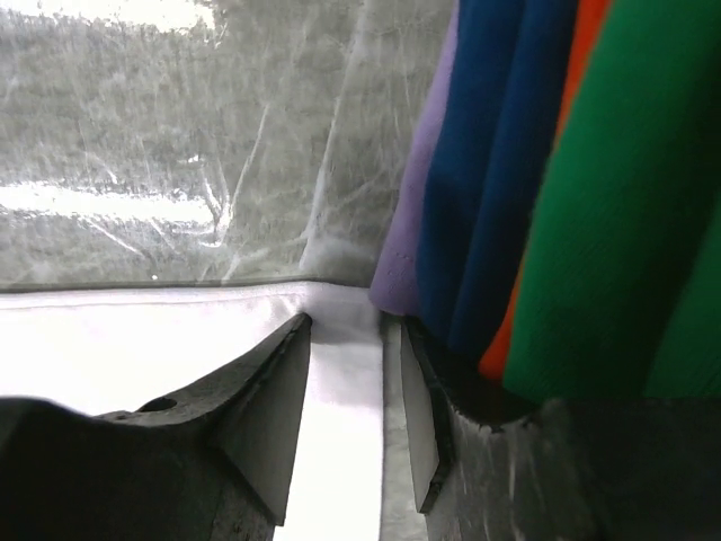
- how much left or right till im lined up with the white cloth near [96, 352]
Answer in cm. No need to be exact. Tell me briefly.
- Probably 9 centimetres left.
